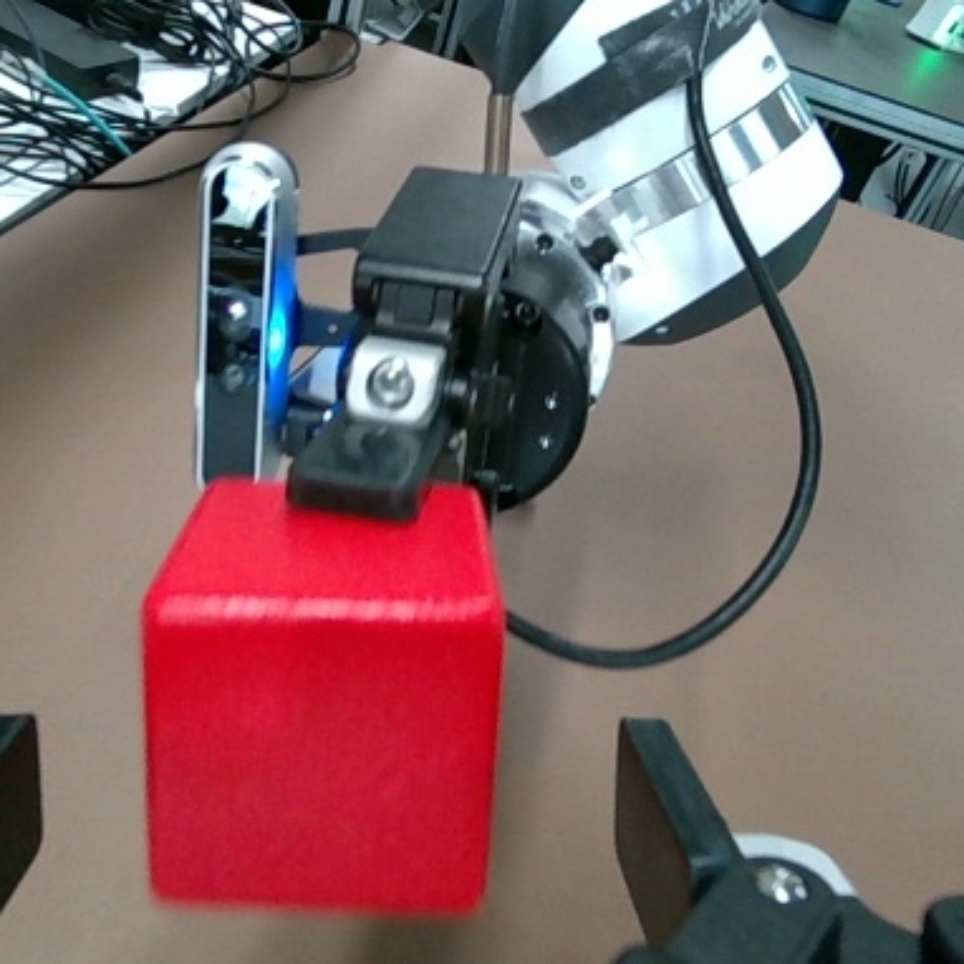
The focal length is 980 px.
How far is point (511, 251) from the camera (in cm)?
29.4
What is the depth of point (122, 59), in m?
1.049
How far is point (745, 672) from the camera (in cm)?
55.4
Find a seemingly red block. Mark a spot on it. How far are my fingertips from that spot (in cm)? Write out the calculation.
Where the fingertips would meet: pixel (332, 739), depth ≈ 16.4 cm
Seemingly red block: pixel (321, 647), depth ≈ 17.8 cm
Ahead = object depth − fingertip depth = 17.8 − 16.4 = 1.4 cm
Right of the fingertips ≈ -0.3 cm
Down from the fingertips ≈ -1.2 cm
Distance = √(ahead² + right² + down²) = √(1.4² + (-0.3)² + (-1.2)²) = 1.9 cm
